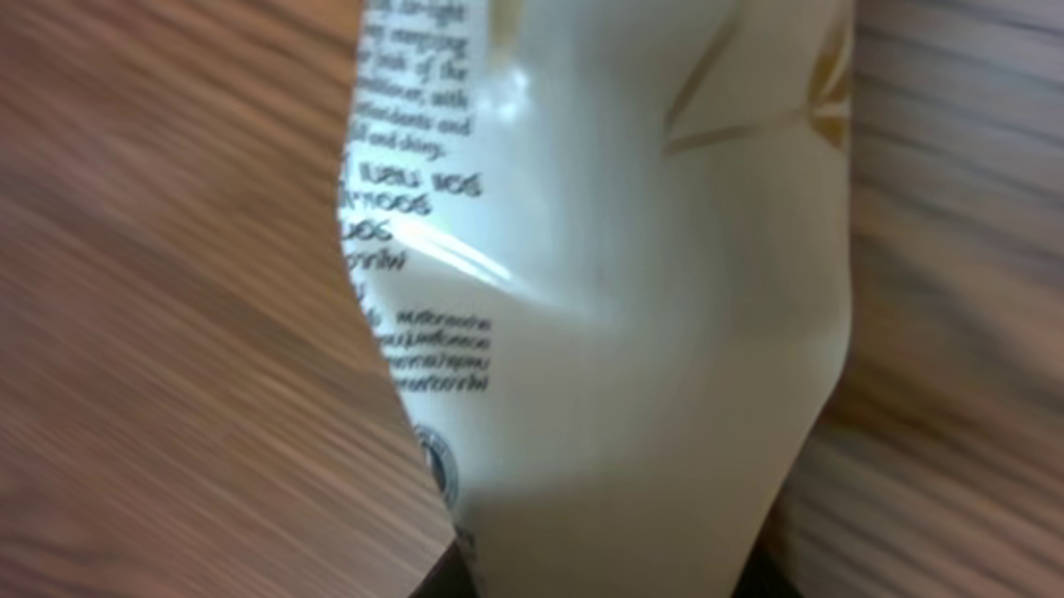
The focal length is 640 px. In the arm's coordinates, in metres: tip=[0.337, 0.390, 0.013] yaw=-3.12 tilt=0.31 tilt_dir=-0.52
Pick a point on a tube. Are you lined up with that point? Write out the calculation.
Tube: at (595, 184)
Where the gripper would land: (635, 435)
Offset right in the picture ≈ -0.001 m
Offset up in the picture ≈ 0.048 m
Picture right, in the arm's axes = (cos(yaw), sin(yaw)) = (cos(-3.12), sin(-3.12)) = (-1.000, -0.022)
Picture up, in the arm's axes = (-sin(yaw), cos(yaw)) = (0.022, -1.000)
Move = offset right × picture right + offset up × picture up = -0.001 × (-1.000, -0.022) + 0.048 × (0.022, -1.000) = (0.002, -0.048) m
Goal = tip + move = (0.337, 0.390) + (0.002, -0.048) = (0.339, 0.342) m
Length of the move = √(0.002² + (-0.048)²) = 0.048 m
Lined up (within 0.02 m)? 0.048 ≥ 0.02, so no
